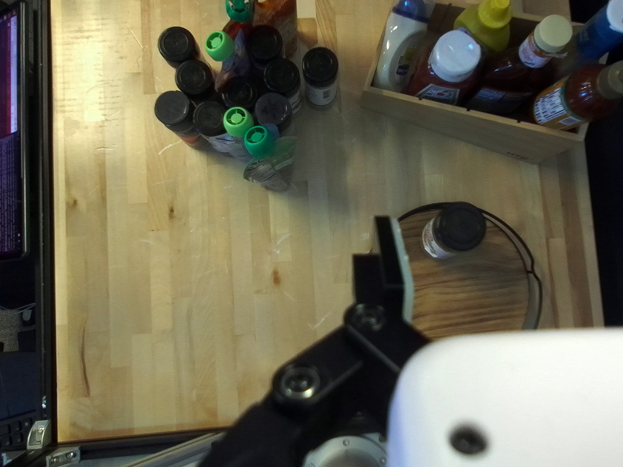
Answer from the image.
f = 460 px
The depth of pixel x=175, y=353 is 641 millimeters.
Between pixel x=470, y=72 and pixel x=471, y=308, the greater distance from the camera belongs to pixel x=471, y=308.
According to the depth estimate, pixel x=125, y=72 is 669 millimeters from the camera.
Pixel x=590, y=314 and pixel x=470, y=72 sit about 386 millimeters from each other.
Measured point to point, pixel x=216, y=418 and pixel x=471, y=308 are 376 millimeters apart.
